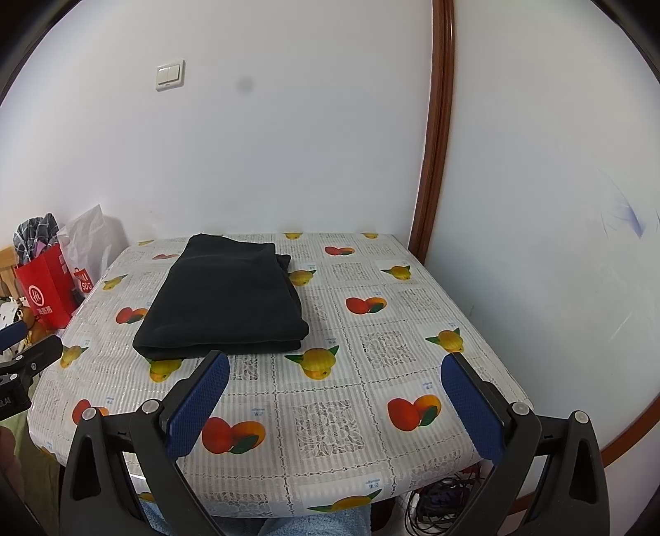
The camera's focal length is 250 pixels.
Locate a fruit-print tablecloth with one point.
Answer:
(x=322, y=412)
